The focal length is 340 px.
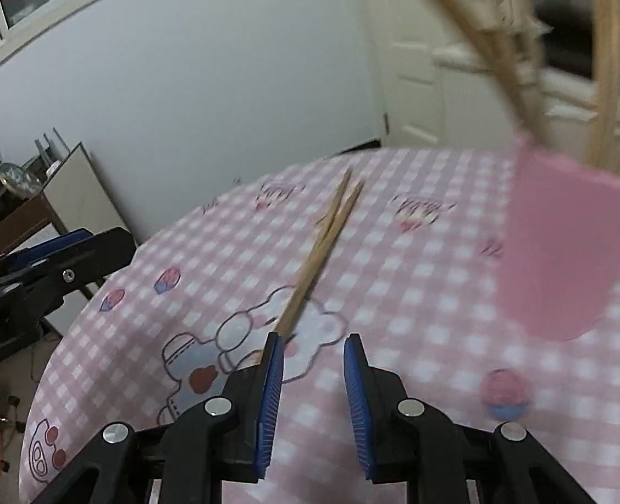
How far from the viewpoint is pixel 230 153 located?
151.8 cm

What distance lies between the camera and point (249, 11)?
1.18m

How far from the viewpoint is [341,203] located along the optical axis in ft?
1.02

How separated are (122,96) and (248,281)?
1.37 m

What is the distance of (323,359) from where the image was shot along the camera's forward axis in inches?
7.62

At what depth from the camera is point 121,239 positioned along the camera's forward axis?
0.451 feet

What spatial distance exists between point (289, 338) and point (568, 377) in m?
0.17

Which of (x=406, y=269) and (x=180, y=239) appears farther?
(x=180, y=239)

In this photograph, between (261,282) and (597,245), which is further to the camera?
(261,282)

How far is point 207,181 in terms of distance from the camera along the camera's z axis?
5.087 ft

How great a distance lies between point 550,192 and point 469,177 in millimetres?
191

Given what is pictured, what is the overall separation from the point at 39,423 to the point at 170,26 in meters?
1.45

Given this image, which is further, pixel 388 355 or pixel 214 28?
pixel 214 28

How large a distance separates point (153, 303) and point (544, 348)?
0.961 feet

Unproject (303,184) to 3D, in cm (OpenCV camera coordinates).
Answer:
(-0.7, -7.2, 35.6)

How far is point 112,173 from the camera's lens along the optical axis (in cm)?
132.5

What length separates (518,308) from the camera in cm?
16.9

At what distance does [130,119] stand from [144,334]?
4.431 ft

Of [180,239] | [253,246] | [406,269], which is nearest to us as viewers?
[406,269]

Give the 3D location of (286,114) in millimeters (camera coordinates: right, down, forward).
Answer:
(-110, -650, 1511)

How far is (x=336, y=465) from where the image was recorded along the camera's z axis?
0.14 meters

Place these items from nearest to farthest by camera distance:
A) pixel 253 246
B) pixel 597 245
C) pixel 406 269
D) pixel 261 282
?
1. pixel 597 245
2. pixel 406 269
3. pixel 261 282
4. pixel 253 246

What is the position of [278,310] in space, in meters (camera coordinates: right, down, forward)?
(-0.022, 0.040, 0.231)
